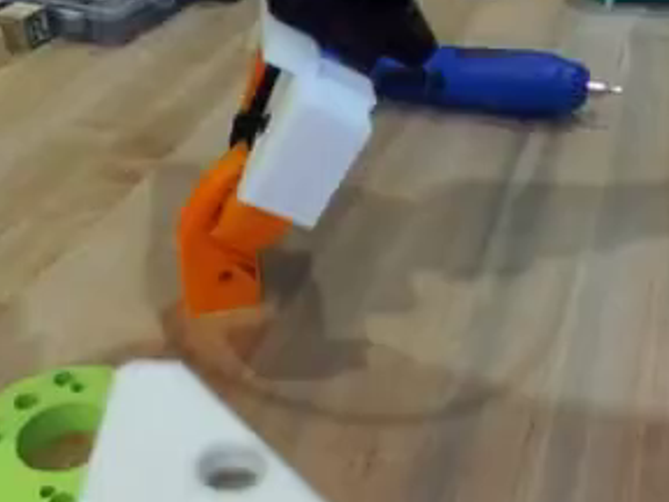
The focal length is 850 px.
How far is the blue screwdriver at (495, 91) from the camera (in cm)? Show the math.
True size ≈ 4.5 cm
Opposite edges: (494, 115), (499, 50)
Size in pixels = sqrt((499 - 494)^2 + (115 - 50)^2) = 65 px
Distance from the camera = focal length * true size / size in pixels = 850 * 4.5 / 65 = 58.8 cm
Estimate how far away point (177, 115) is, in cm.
61.9
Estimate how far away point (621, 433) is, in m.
0.378
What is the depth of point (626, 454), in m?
0.370
